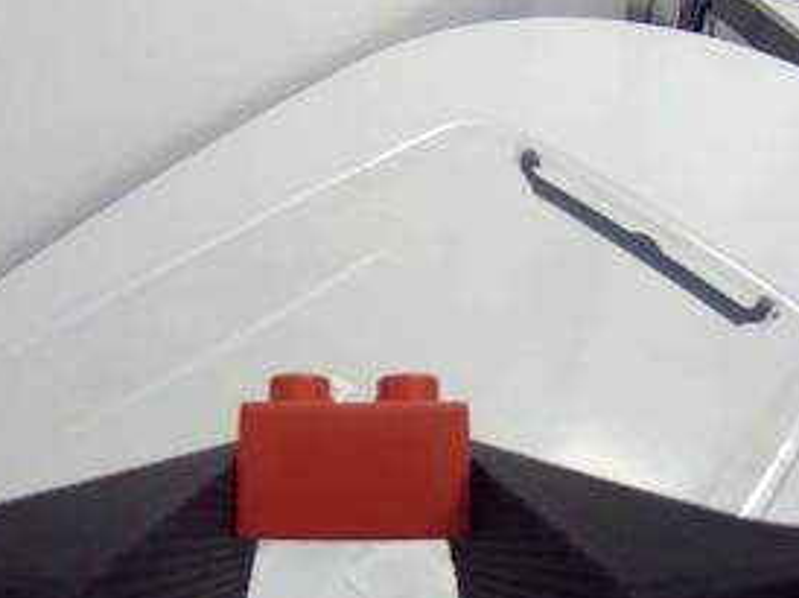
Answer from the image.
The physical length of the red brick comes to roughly 3.3 cm.
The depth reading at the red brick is 8.9 cm.
